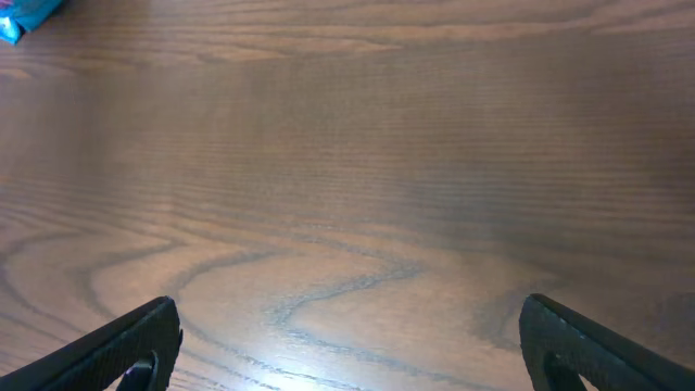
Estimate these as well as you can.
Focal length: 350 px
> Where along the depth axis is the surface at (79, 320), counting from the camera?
29.6 centimetres
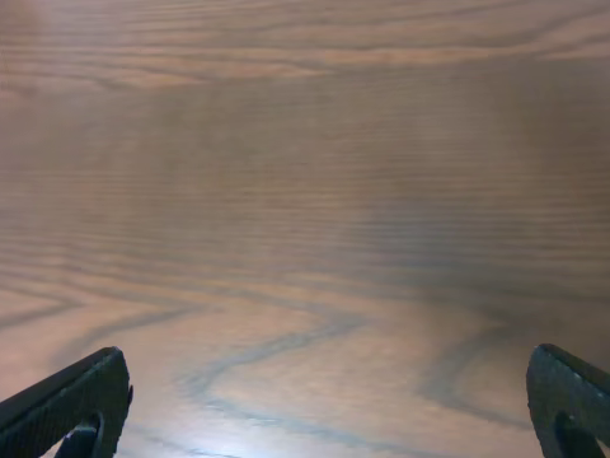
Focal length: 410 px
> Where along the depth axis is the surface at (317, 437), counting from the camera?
22.4 centimetres
